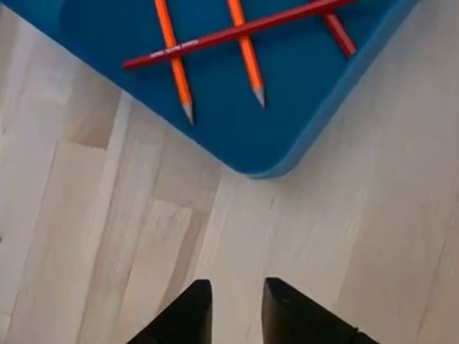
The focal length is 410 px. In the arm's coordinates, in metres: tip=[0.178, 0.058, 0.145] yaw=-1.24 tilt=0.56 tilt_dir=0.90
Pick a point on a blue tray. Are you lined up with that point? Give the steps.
Blue tray: pixel (106, 28)
Where the gripper would land: (296, 286)
Gap right in the picture ≈ -0.137 m
Gap up in the picture ≈ 0.198 m
Picture right, in the arm's axes = (cos(yaw), sin(yaw)) = (cos(-1.24), sin(-1.24)) = (0.325, -0.946)
Picture up, in the arm's axes = (-sin(yaw), cos(yaw)) = (0.946, 0.325)
Move = gap right × picture right + gap up × picture up = -0.137 × (0.325, -0.946) + 0.198 × (0.946, 0.325) = (0.143, 0.194) m
Target = tip + move = (0.178, 0.058) + (0.143, 0.194) = (0.321, 0.252) m
Distance to move = √(0.143² + 0.194²) = 0.241 m
Lined up (within 0.02 m)? 0.241 ≥ 0.02, so no
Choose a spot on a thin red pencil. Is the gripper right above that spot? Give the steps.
Thin red pencil: pixel (159, 56)
Where the gripper would land: (296, 286)
Gap right in the picture ≈ -0.087 m
Gap up in the picture ≈ 0.160 m
Picture right, in the arm's axes = (cos(yaw), sin(yaw)) = (cos(-1.24), sin(-1.24)) = (0.325, -0.946)
Picture up, in the arm's axes = (-sin(yaw), cos(yaw)) = (0.946, 0.325)
Move = gap right × picture right + gap up × picture up = -0.087 × (0.325, -0.946) + 0.160 × (0.946, 0.325) = (0.123, 0.134) m
Target = tip + move = (0.178, 0.058) + (0.123, 0.134) = (0.301, 0.192) m
Distance to move = √(0.123² + 0.134²) = 0.182 m
Lined up (within 0.02 m)? 0.182 ≥ 0.02, so no
